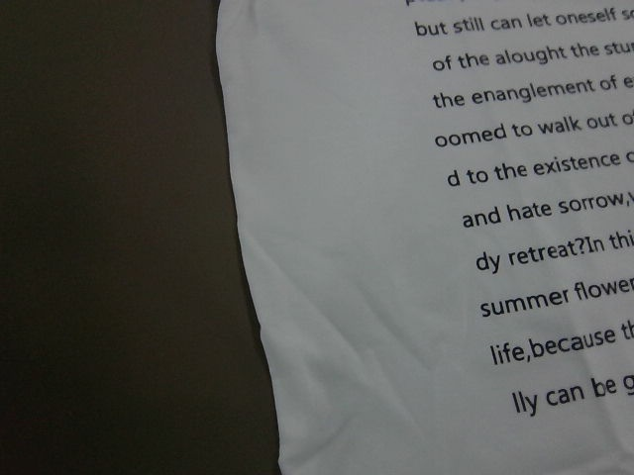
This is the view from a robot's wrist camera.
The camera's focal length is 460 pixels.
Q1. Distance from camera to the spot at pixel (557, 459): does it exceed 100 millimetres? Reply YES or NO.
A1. YES

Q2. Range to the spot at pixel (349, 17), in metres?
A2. The depth is 0.252 metres.

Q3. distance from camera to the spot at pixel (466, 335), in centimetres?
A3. 21.8 centimetres from the camera.

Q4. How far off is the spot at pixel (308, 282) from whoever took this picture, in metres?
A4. I'd estimate 0.216 metres.

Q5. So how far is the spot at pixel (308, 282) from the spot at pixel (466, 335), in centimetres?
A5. Roughly 7.9 centimetres.

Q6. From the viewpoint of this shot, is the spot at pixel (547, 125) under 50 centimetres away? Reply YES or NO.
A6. YES

